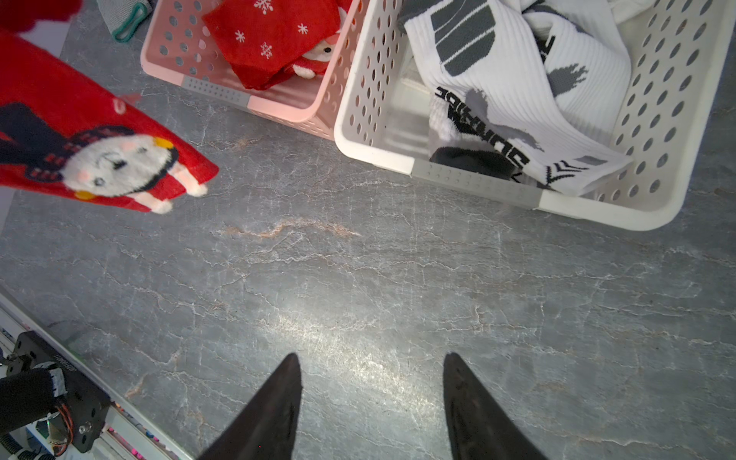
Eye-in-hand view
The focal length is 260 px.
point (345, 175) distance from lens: 28.0 centimetres
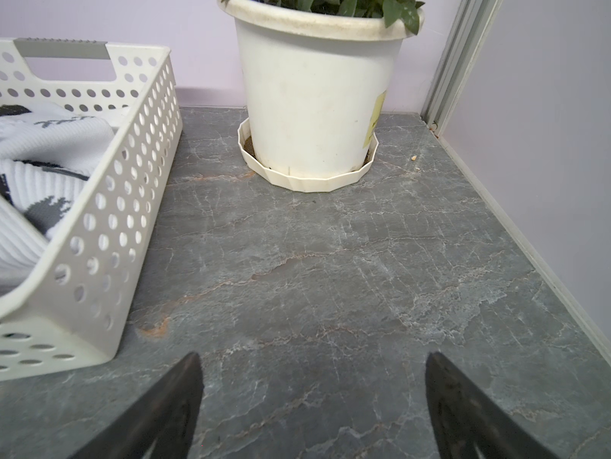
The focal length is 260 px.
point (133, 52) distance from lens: 27.8 centimetres
